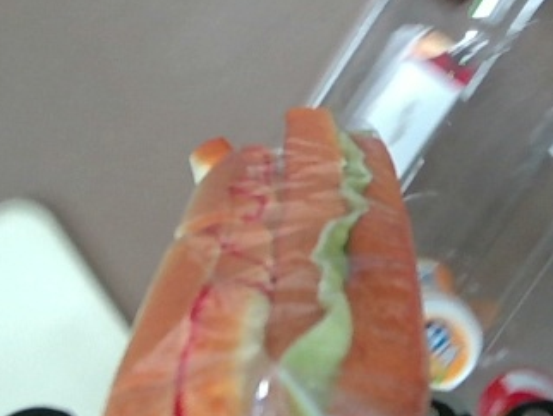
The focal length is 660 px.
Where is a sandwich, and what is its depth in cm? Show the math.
Position in the image: (285, 317)
Opposite edges: (148, 294), (426, 383)
Apparent span = √((426 − 148)² + (383 − 294)²) = 292 px
True span ≈ 4.3 cm
Depth = focal length × true span / apparent span = 660 × 4.3 / 292 = 9.7 cm
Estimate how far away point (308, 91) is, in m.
0.53
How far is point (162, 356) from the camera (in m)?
0.09
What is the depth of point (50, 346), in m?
0.56
